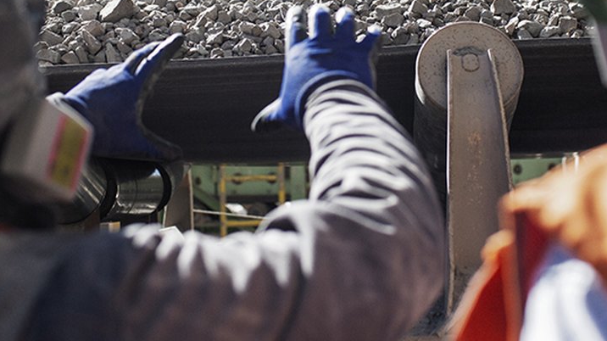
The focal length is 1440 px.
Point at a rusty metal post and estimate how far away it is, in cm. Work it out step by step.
Location: (468, 134)
Opposite edges: (450, 310), (468, 22)
Size in pixels = √((468 − 450)² + (310 − 22)²) = 289 px
Physical size ≈ 60.9 cm
Distance = focal length × physical size ÷ size in pixels = 1440 × 60.9 ÷ 289 = 303.4 cm
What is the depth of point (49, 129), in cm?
170.8
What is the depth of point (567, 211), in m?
1.548
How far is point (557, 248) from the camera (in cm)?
155.9
